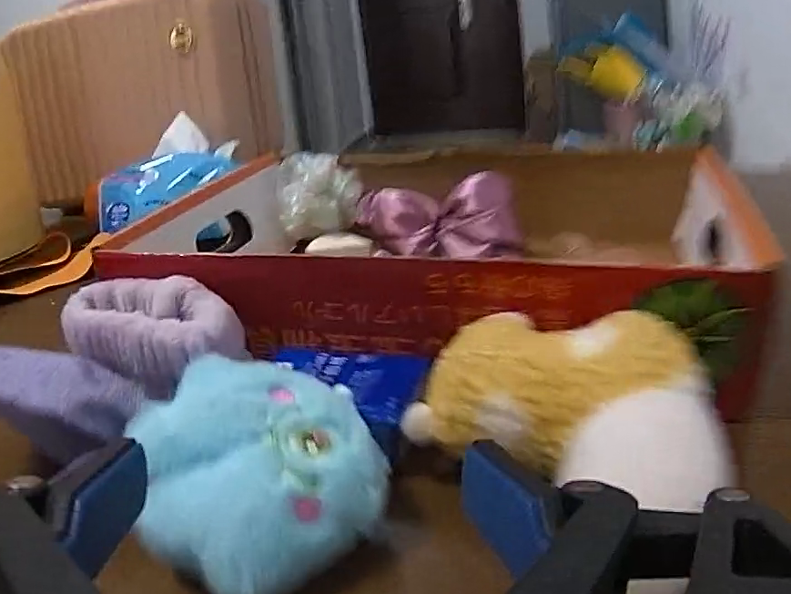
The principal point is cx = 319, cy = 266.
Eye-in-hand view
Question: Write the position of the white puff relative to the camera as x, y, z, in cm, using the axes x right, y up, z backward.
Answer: (0.9, 7.2, -47.7)

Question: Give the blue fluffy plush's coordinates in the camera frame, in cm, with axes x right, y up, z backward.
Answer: (-1.3, -5.8, -20.5)

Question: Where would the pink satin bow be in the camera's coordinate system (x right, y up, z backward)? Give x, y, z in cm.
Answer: (8.8, 4.8, -43.4)

